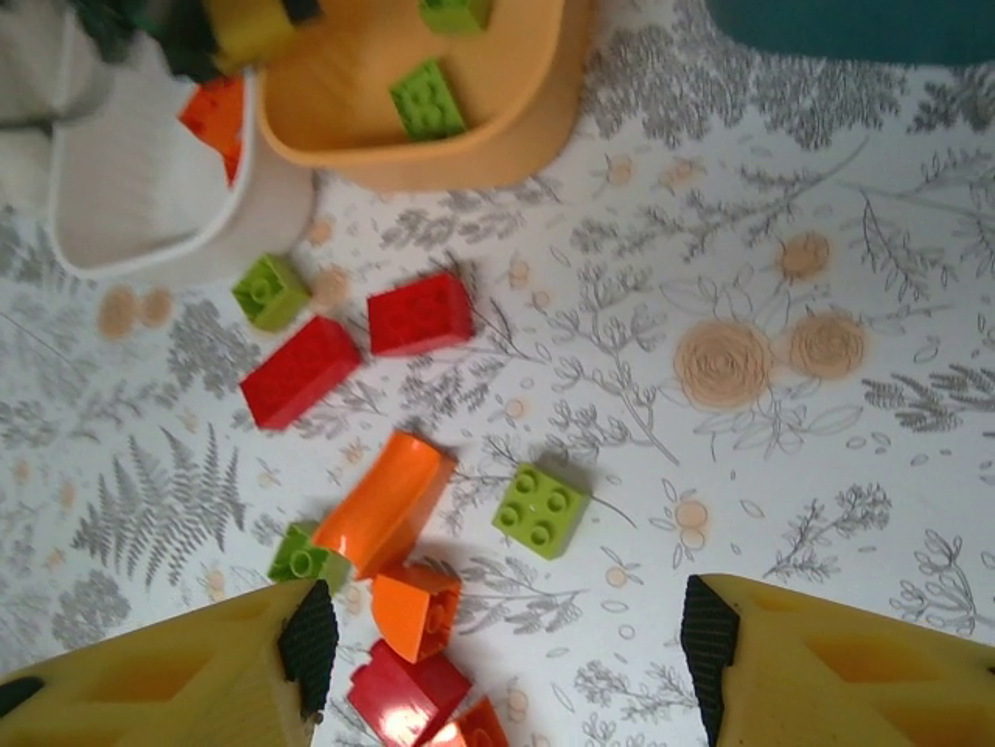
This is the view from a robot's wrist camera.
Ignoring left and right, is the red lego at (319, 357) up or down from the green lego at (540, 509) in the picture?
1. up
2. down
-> 1
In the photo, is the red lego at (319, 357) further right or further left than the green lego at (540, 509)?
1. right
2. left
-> 2
